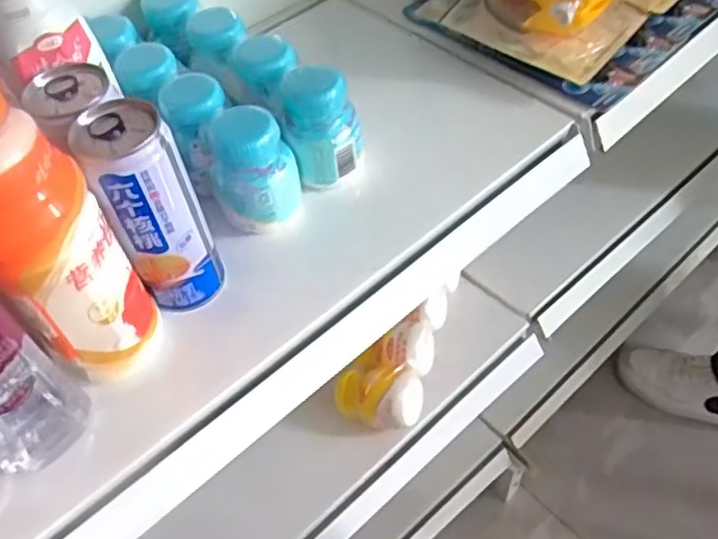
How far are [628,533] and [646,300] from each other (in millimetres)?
388

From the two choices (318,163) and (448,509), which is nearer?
(318,163)

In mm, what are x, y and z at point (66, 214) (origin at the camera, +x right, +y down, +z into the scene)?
(-142, -27, 326)

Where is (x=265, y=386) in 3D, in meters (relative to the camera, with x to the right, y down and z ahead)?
(-0.063, 0.079, 0.456)

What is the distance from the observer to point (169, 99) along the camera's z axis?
452 mm

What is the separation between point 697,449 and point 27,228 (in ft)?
3.54

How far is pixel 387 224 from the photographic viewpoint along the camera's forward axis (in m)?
0.55

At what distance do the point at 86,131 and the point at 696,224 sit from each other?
1.04 meters

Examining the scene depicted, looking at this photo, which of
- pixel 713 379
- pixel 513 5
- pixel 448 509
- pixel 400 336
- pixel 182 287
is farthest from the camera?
pixel 713 379

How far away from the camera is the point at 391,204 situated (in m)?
0.56

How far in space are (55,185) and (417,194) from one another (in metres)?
0.30

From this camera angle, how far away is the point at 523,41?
0.54 metres

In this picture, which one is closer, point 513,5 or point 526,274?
point 513,5

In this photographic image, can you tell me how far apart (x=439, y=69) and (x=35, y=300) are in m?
0.37

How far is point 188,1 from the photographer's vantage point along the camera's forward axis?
52.7 centimetres

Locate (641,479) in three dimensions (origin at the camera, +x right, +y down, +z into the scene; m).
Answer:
(0.441, 0.329, 1.054)

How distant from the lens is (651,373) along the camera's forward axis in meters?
1.11

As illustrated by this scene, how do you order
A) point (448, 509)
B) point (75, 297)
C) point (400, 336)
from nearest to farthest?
point (75, 297) < point (400, 336) < point (448, 509)

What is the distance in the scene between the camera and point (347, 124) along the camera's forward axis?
0.47 metres

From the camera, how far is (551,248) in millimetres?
1004

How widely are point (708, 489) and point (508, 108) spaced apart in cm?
81.9

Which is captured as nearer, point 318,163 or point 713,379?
point 318,163

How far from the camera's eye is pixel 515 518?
40.34 inches
